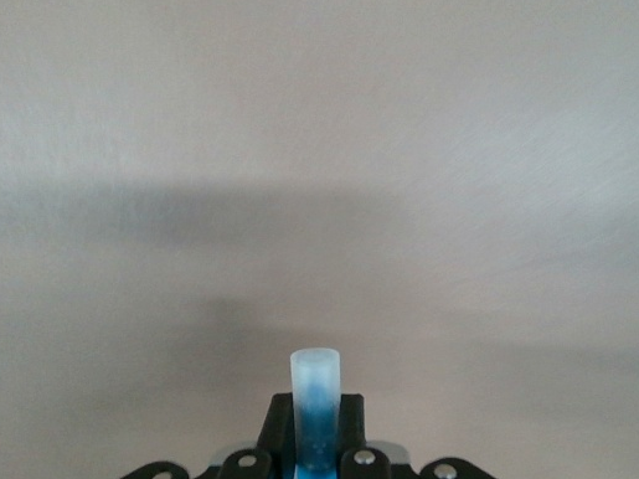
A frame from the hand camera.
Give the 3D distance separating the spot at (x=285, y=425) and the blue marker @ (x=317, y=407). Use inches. 0.4 inches
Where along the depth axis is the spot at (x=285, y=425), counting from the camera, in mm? 139 millimetres
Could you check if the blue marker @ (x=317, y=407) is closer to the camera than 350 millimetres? Yes
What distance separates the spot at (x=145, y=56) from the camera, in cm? 24.7 centimetres
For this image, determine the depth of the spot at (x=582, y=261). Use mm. 235 millimetres
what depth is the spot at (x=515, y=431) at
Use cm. 24.7 centimetres
